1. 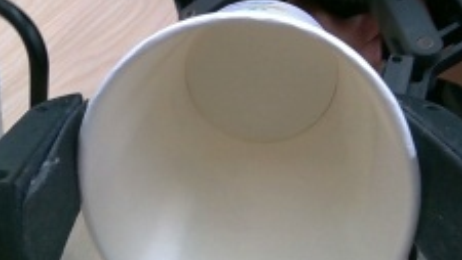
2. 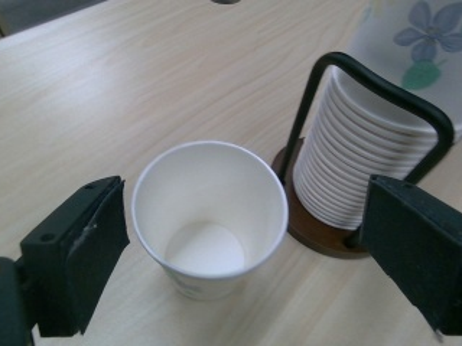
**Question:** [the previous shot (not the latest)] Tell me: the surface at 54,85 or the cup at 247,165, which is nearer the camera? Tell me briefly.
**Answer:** Going with the cup at 247,165.

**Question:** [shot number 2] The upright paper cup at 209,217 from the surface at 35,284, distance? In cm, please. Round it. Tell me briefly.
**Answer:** About 16 cm apart.

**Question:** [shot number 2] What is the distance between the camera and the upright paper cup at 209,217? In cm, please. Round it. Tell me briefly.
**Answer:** Roughly 22 cm.

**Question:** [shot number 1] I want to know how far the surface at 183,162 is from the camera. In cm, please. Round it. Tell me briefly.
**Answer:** Looks like 13 cm.

